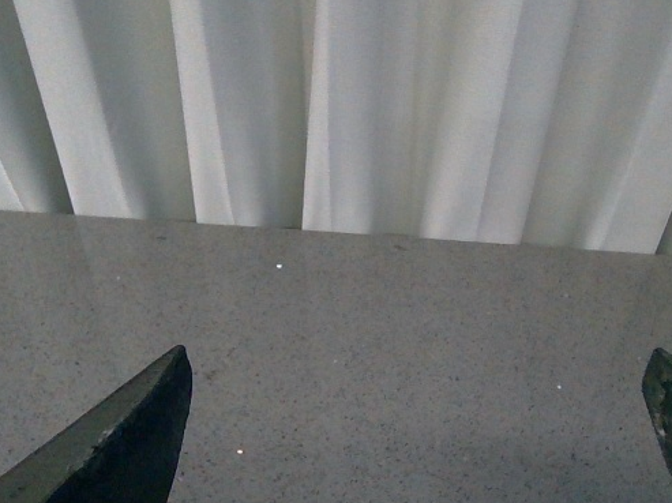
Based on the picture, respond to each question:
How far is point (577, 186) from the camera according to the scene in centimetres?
62.7

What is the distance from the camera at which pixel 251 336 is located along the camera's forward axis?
0.510 metres

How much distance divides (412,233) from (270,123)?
8.63 inches

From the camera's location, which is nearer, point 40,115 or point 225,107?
point 225,107

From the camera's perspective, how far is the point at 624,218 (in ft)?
2.035

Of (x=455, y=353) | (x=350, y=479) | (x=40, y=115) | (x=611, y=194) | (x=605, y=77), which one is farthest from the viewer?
(x=40, y=115)

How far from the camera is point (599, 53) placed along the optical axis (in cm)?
53.5

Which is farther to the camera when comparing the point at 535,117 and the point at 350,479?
the point at 535,117

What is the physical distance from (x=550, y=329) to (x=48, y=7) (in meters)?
0.586

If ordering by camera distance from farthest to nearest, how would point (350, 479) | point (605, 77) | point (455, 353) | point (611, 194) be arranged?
point (611, 194)
point (605, 77)
point (455, 353)
point (350, 479)

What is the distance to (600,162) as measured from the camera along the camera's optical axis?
1.971 feet

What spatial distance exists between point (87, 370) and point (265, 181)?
295 millimetres

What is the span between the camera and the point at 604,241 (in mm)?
640

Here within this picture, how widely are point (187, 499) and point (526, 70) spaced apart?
485mm

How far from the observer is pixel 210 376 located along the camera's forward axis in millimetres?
465

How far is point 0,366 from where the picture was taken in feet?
1.560

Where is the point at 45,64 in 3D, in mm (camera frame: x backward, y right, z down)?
(-586, -306, -197)

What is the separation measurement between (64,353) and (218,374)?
0.464ft

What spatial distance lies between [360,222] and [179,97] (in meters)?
0.251

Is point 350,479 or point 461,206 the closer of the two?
point 350,479

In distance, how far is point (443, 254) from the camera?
0.637 metres

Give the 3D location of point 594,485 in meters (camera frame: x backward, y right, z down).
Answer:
(-0.375, 0.184, 0.167)

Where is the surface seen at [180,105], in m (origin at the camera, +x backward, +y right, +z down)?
(-0.619, -0.174, -0.164)
